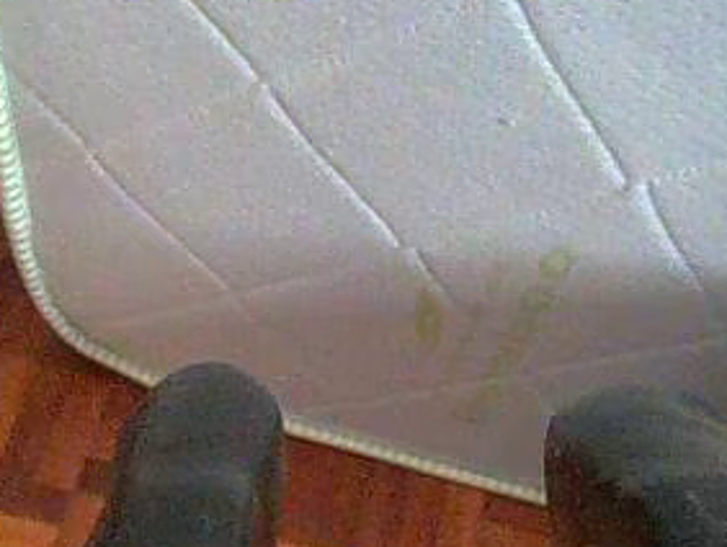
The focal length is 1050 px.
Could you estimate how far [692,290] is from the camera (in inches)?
18.10

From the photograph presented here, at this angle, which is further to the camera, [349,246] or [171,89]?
[349,246]

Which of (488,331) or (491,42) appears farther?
(488,331)

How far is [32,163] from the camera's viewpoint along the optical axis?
0.48 m

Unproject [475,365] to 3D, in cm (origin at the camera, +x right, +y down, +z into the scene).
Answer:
(5.8, 4.8, 54.4)

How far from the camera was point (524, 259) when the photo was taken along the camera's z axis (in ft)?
1.52

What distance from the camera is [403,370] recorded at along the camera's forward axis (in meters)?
0.56

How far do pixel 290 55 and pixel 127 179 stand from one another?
0.12 meters

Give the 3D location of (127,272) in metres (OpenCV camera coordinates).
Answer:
(-0.123, 0.000, 0.543)

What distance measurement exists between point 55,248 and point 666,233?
0.30m

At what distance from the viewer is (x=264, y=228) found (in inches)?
19.09

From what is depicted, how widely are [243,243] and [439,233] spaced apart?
0.10 meters

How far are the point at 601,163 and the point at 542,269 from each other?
0.07 metres

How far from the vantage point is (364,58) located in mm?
391

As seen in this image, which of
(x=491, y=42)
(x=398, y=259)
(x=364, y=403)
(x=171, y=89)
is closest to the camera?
(x=491, y=42)

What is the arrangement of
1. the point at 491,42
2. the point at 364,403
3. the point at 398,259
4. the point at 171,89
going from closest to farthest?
1. the point at 491,42
2. the point at 171,89
3. the point at 398,259
4. the point at 364,403

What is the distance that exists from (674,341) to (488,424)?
139 millimetres

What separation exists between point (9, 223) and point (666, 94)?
1.080 feet

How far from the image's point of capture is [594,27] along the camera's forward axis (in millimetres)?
361

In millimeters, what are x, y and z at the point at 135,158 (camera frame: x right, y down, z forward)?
(-100, -50, 463)

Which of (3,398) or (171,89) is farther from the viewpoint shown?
(3,398)

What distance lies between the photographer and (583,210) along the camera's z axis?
1.419 ft

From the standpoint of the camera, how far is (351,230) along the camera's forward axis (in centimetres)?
47.3
